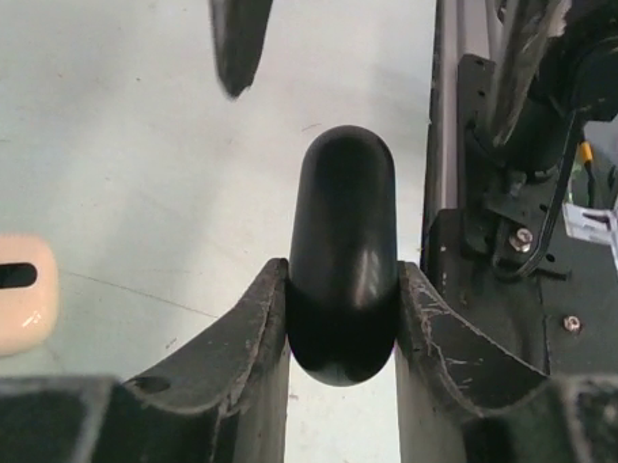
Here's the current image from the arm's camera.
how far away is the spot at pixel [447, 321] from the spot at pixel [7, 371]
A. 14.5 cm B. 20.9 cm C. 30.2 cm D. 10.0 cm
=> B.
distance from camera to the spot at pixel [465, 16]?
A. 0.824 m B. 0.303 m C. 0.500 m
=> C.
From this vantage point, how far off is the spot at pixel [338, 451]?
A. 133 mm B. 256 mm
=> B.
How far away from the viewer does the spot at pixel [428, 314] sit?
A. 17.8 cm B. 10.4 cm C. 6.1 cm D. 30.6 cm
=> B.
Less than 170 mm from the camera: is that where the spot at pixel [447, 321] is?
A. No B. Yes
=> B.
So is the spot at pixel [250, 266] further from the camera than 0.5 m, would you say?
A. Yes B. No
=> B.
